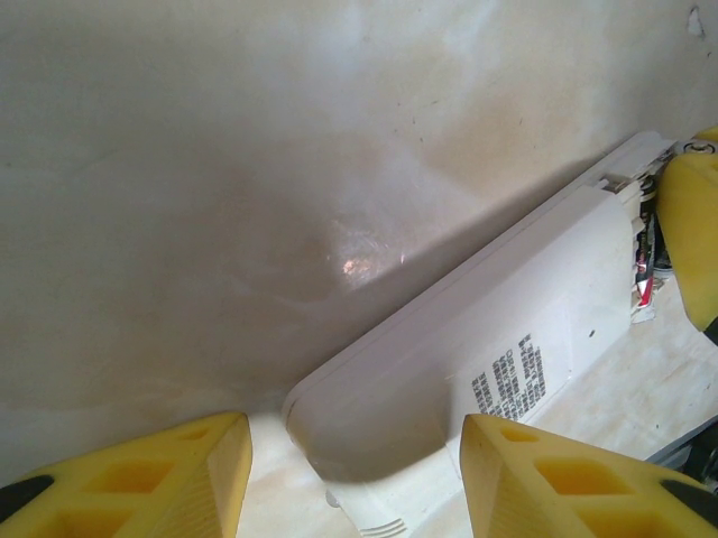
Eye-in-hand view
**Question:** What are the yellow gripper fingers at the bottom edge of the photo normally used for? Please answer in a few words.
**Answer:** Grasping and holding objects

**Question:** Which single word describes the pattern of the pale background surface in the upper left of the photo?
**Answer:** Mottled

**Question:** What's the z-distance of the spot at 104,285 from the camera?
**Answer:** 69 mm.

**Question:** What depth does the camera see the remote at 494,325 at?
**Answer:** 95 mm.

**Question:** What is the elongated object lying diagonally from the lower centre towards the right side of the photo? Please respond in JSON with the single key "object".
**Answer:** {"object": "white plastic device with rounded corners"}

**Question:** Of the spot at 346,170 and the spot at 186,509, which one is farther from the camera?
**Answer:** The spot at 346,170.

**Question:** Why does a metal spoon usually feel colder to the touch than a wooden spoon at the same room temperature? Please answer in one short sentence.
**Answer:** Metal conducts heat away from the hand faster than wood does.

